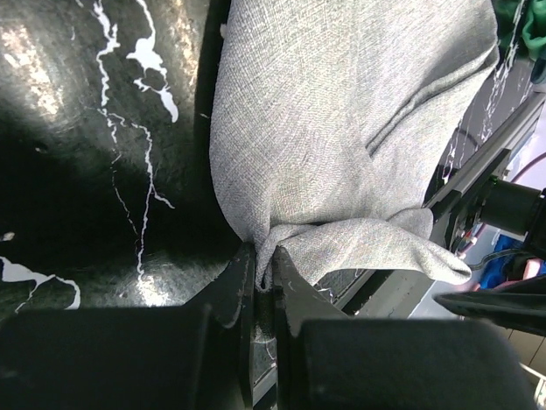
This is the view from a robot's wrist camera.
At which pixel can you see a napkin, and how far away, in inches?

[340, 124], 7 inches

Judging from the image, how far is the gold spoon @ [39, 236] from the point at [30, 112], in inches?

not visible

Report the depth value at the point at [484, 229]. [inches]

23

